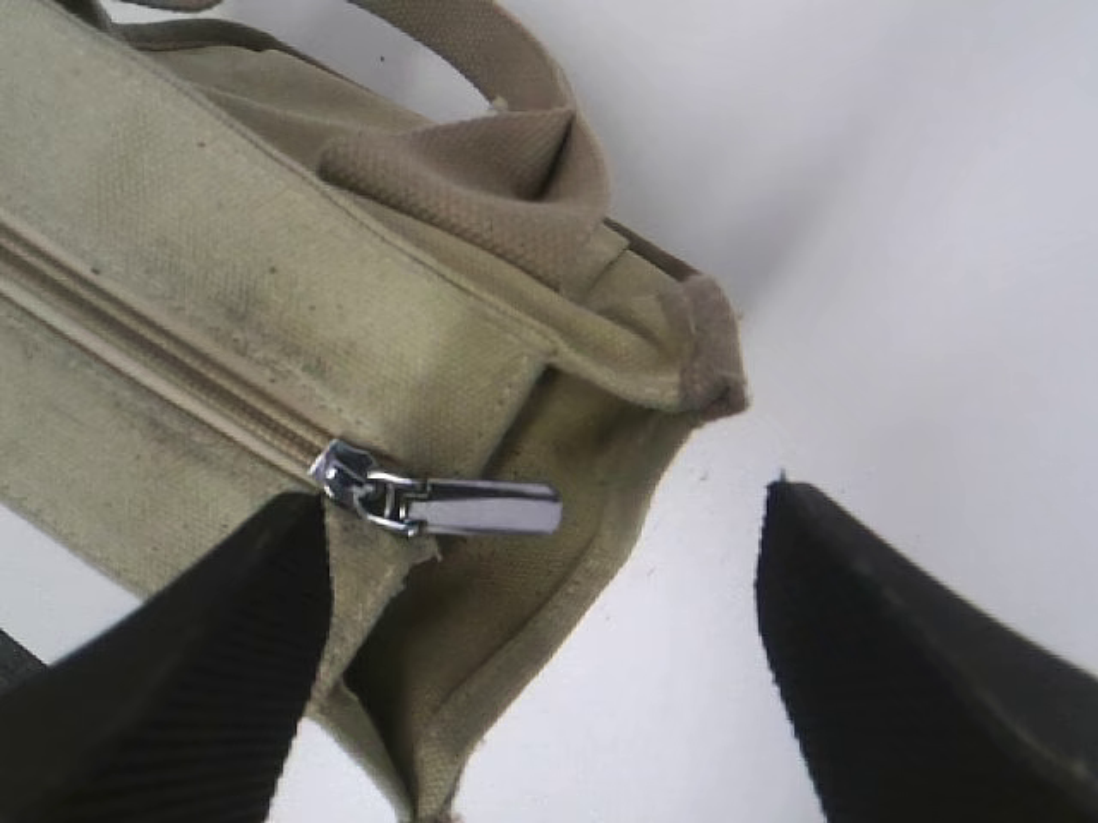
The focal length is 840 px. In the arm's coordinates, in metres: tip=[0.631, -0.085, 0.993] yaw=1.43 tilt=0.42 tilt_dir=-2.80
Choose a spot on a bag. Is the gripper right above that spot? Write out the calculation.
Bag: at (261, 264)
Going straight down, the gripper lands at: (641, 421)
Error right in the picture ≈ -0.055 m
Error up in the picture ≈ 0.044 m
Picture right, in the arm's axes = (cos(yaw), sin(yaw)) = (cos(1.43), sin(1.43)) = (0.140, 0.990)
Picture up, in the arm's axes = (-sin(yaw), cos(yaw)) = (-0.990, 0.140)
Move = error right * picture right + error up * picture up = -0.055 * (0.140, 0.990) + 0.044 * (-0.990, 0.140) = (-0.051, -0.048) m
Goal = tip + move = (0.631, -0.085) + (-0.051, -0.048) = (0.580, -0.133) m
Length of the move = sqrt((-0.051)^2 + (-0.048)^2) = 0.070 m
Lined up (within 0.02 m)? 0.070 >= 0.02, so no
